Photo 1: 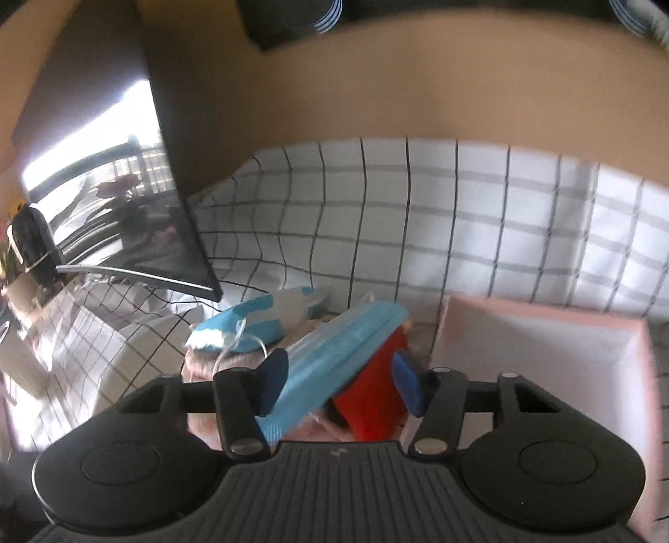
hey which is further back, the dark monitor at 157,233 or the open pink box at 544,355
the dark monitor
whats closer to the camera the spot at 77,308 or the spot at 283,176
the spot at 283,176
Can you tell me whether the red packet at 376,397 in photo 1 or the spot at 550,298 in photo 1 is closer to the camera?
the red packet at 376,397 in photo 1
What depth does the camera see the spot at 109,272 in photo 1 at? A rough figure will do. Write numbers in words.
four hundred twenty millimetres
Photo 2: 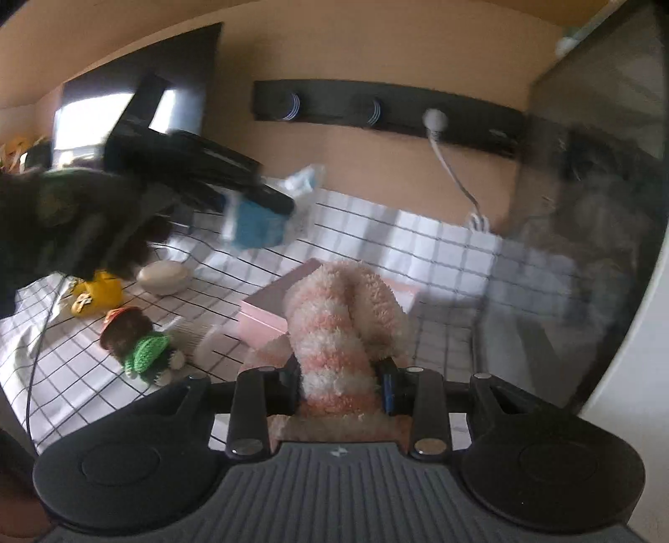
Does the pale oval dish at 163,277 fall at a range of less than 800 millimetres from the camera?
yes
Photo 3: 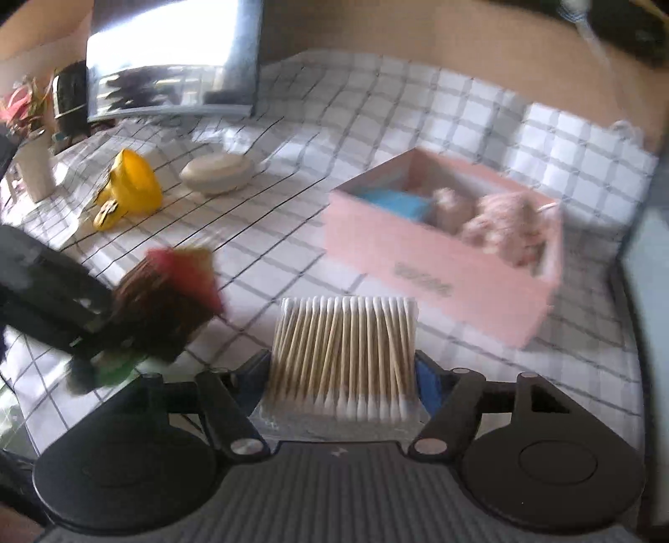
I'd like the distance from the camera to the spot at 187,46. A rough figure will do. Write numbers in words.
three hundred seventy-six millimetres
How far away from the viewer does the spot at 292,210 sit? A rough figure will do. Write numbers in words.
three hundred sixty-one millimetres
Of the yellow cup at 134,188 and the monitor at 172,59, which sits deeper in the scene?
the monitor
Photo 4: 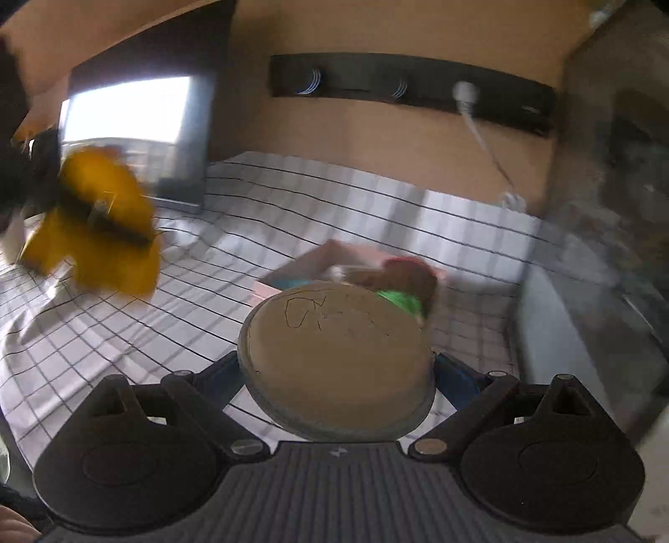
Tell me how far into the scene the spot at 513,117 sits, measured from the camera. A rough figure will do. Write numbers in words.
three hundred seventy-two millimetres
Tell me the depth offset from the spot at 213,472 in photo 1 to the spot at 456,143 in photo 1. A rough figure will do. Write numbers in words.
one hundred ninety-two millimetres
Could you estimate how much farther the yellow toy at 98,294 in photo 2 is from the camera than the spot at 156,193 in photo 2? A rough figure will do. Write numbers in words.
one hundred ninety-five millimetres
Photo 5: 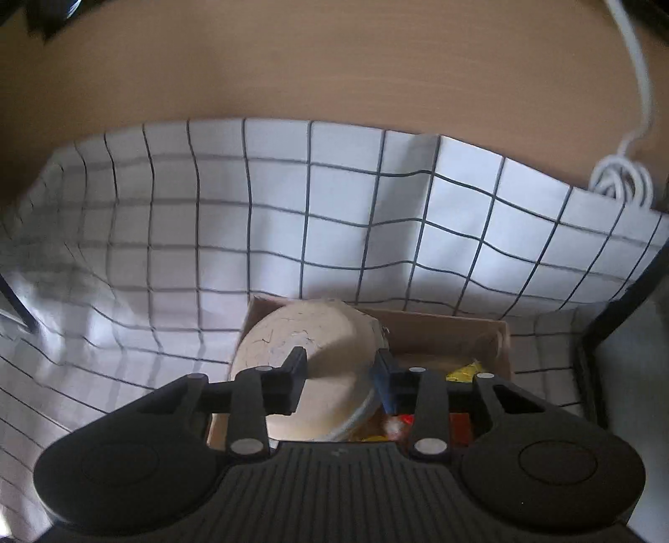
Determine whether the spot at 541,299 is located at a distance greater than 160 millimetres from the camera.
yes
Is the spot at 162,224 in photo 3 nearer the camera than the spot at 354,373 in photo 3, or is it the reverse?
the spot at 354,373 in photo 3
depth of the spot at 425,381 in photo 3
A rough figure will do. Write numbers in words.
one hundred three millimetres
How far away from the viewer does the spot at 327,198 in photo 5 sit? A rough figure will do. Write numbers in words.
two hundred thirteen millimetres
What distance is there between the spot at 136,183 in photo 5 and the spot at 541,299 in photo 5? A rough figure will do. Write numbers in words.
three hundred fifty-eight millimetres
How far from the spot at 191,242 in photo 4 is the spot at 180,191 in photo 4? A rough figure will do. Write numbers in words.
ninety-nine millimetres
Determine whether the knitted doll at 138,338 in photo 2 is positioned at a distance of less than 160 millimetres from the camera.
no
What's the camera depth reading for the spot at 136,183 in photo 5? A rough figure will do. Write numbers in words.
two hundred twenty-six millimetres
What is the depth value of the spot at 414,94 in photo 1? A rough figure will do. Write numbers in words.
two hundred twenty-nine millimetres
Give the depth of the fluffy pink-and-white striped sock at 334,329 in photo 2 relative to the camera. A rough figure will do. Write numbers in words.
one hundred eight millimetres
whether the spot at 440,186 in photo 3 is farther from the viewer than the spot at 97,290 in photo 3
yes
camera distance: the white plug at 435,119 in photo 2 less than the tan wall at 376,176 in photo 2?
yes
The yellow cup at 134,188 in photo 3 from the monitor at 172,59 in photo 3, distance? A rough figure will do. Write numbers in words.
three hundred twenty millimetres
